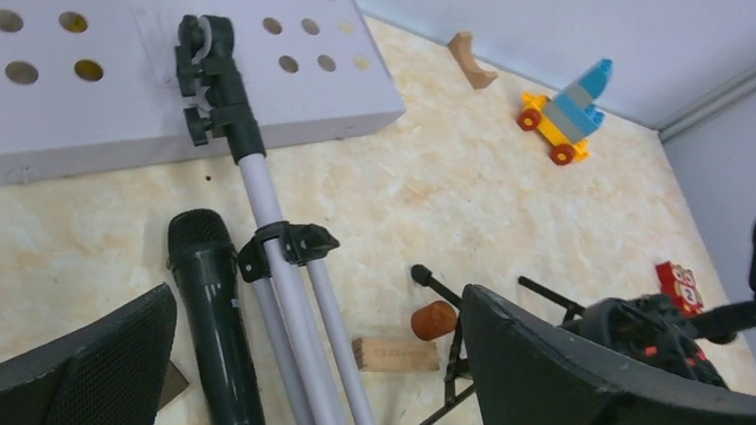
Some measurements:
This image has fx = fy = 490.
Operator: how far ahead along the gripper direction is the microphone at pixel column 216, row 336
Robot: approximately 7.2 centimeters
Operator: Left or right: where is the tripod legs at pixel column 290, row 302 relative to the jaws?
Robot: left
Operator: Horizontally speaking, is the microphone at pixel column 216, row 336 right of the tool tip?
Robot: no
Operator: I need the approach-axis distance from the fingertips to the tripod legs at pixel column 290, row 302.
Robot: approximately 8.1 centimeters
